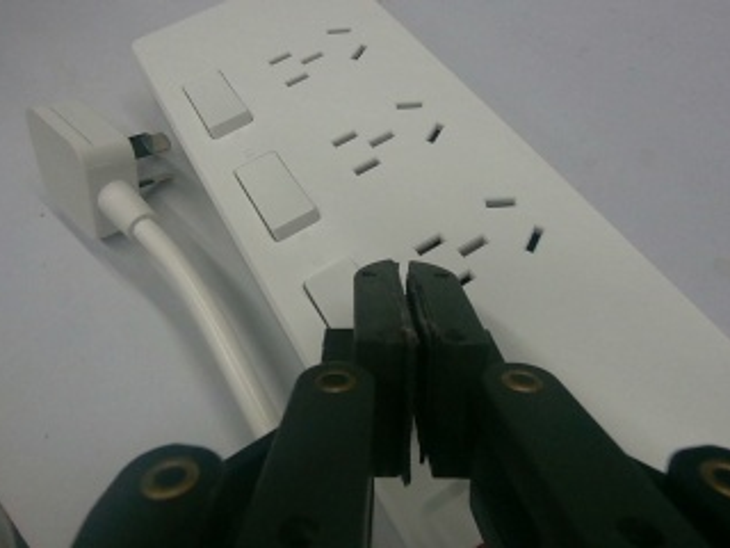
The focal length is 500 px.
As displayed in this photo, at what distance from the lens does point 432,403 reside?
7.5cm

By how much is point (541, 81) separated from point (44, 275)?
0.188 meters

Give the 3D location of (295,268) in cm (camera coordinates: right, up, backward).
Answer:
(-1.8, 0.1, -12.6)

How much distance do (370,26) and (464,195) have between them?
7.7cm

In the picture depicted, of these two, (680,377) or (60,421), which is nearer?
(680,377)

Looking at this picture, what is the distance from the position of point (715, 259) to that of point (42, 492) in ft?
0.653

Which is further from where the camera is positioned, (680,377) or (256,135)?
(256,135)

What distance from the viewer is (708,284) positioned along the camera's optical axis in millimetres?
144

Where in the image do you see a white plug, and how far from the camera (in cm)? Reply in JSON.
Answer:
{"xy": [85, 154], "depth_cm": 13.6}

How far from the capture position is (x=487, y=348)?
0.073m

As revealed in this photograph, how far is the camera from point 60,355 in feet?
0.476

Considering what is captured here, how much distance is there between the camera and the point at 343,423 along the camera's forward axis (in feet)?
0.204

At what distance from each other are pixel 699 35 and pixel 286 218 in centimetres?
18.1

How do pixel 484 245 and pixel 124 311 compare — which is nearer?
pixel 484 245

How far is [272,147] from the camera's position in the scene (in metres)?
0.145

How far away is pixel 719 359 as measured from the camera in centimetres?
11.0

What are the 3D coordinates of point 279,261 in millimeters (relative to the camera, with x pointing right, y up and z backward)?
(-22, 3, -127)

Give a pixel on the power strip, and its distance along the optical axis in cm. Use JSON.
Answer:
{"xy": [423, 183], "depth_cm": 13.6}

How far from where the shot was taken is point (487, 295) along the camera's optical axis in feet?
0.393

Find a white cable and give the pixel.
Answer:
(188,291)
